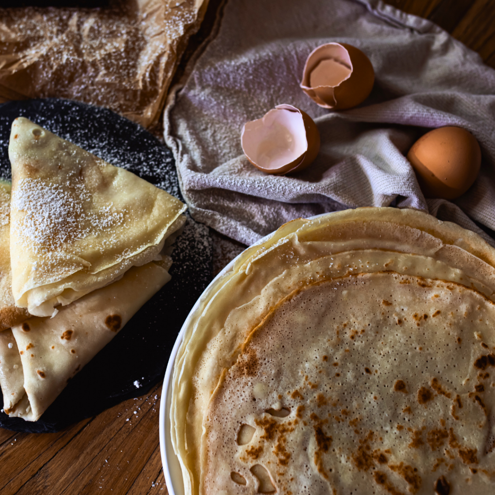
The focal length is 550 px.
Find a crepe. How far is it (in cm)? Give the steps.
Position in the image: (77, 220)
Edges: (9, 141), (124, 271)
Size in pixels = √((124 - 9)² + (271 - 141)²) = 174 px
True size ≈ 10.3 cm
Distance from the camera = focal length · true size / size in pixels = 550 · 10.3 / 174 = 32.6 cm
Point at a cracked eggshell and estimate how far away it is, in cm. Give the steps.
Position in the image: (281, 140)
Edges: (241, 145), (318, 136)
Size in pixels = √((318 - 241)² + (145 - 136)²) = 78 px
True size ≈ 5.1 cm
Distance from the camera = focal length · true size / size in pixels = 550 · 5.1 / 78 = 36.0 cm
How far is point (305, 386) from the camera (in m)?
0.284
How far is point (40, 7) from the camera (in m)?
0.430
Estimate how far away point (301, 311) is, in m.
0.293
